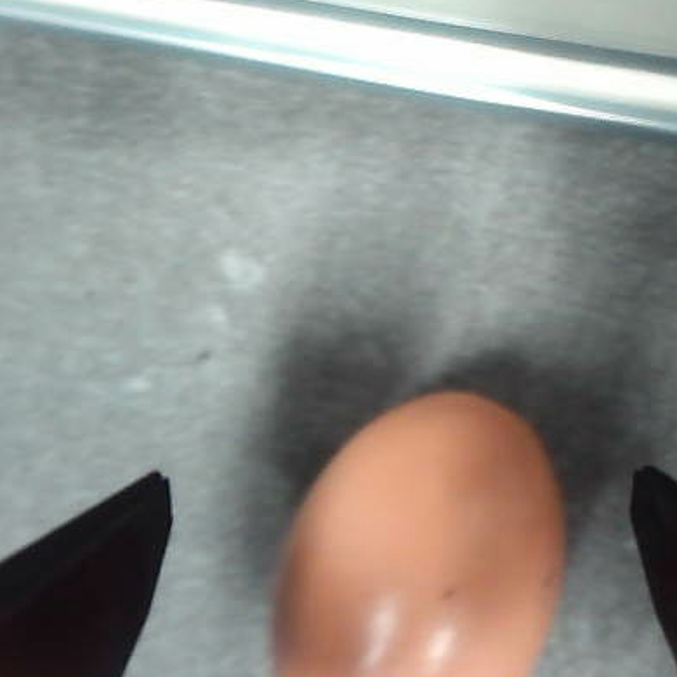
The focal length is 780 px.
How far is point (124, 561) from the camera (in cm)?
10.5
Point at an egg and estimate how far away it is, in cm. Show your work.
Location: (424, 565)
Edge pixels: (283, 558), (563, 558)
Apparent size = 563 - 283 = 280 px
True size ≈ 4.3 cm
Depth = focal length * true size / apparent size = 780 * 4.3 / 280 = 12.0 cm
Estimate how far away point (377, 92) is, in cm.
15.4
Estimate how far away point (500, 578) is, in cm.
11.1
